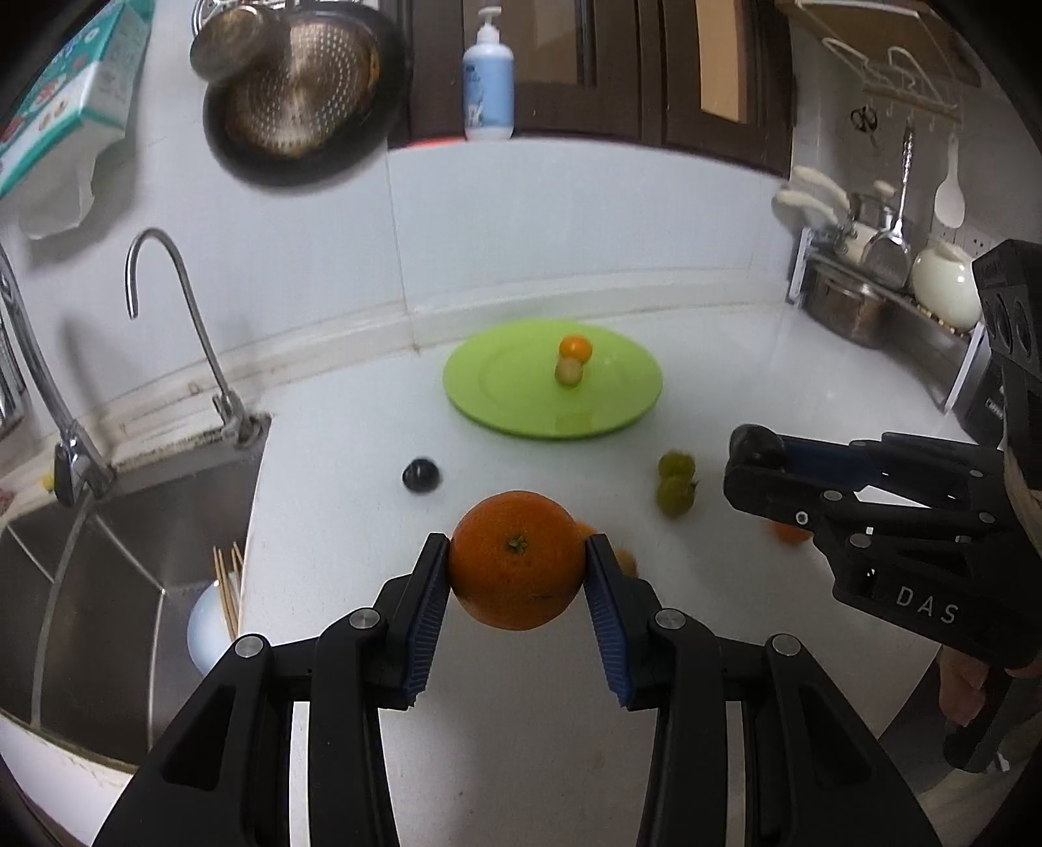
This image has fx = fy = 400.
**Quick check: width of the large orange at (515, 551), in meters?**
Close to 0.037 m.

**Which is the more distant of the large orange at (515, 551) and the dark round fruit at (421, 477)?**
The dark round fruit, it's more distant.

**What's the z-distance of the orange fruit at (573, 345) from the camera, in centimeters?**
Roughly 41.0 cm.

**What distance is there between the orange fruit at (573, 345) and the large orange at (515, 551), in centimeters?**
approx 34.5 cm

